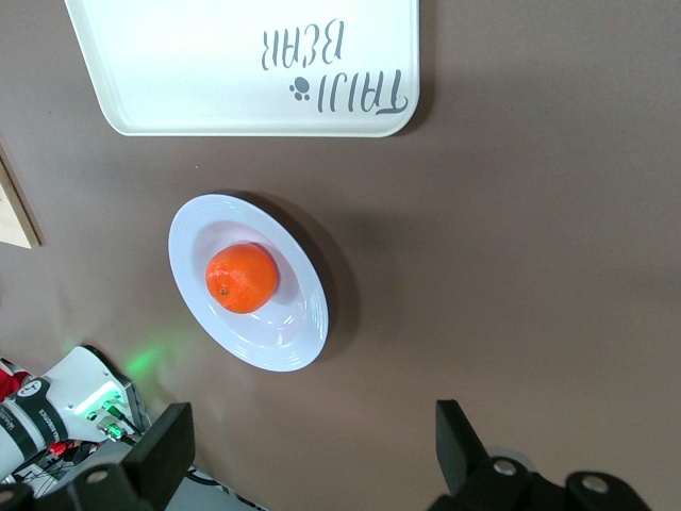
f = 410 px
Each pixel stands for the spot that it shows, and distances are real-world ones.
Tell me how far it is between pixel (177, 346) and pixel (43, 50). approximately 0.434 m
Pixel (273, 235) — depth? approximately 0.396 m
What's the distance to pixel (43, 50) from the camera position? approximately 0.495 m
Camera-to-pixel (403, 294) range? approximately 0.392 m
